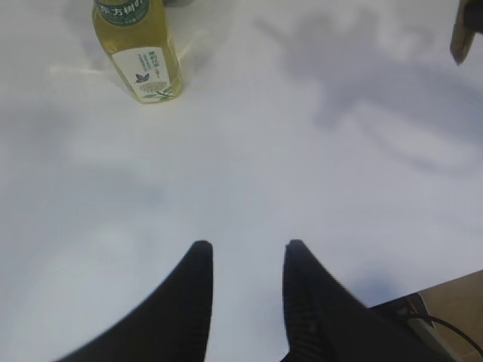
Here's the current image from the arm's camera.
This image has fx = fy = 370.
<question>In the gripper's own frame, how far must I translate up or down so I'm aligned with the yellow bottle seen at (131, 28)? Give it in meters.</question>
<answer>Shift 0.071 meters up.</answer>
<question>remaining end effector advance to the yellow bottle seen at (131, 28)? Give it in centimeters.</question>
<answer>22.6 centimeters or so.</answer>
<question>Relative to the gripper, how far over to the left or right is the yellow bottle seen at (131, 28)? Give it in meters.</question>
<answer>It comes to 0.094 meters left.</answer>
